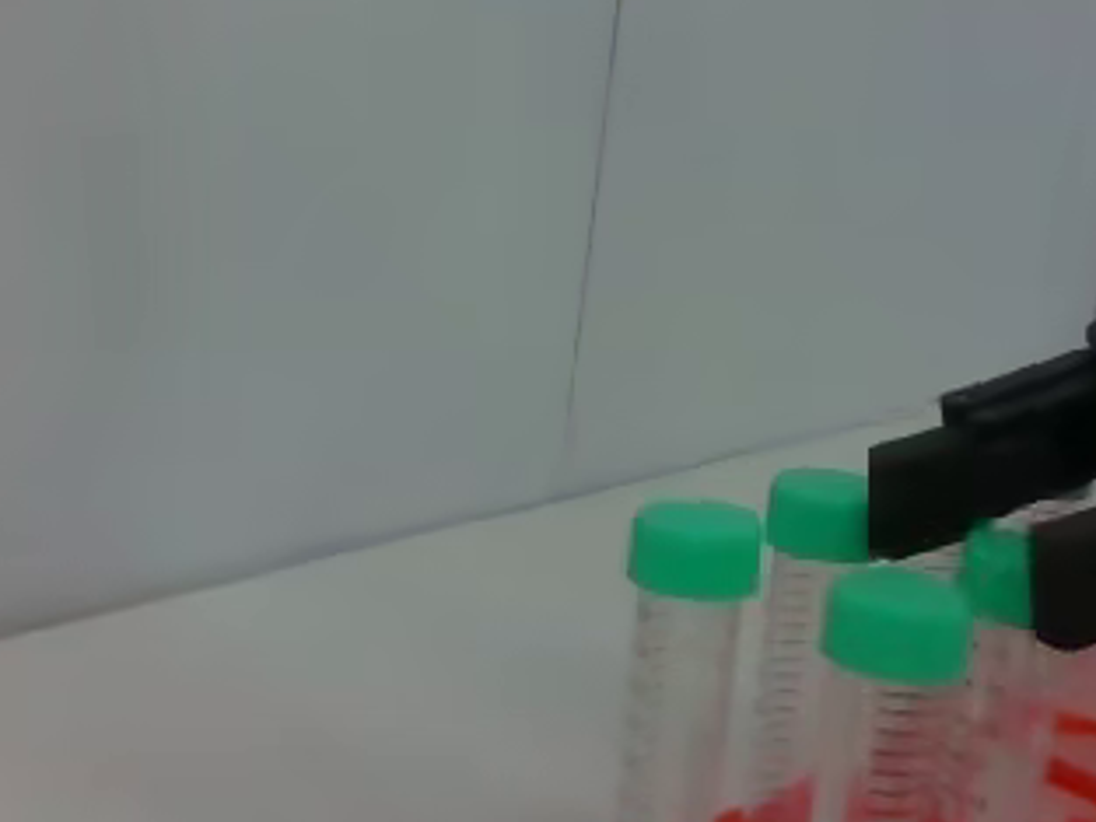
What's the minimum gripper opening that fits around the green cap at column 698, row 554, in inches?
0.8

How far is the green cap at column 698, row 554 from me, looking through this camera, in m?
0.327

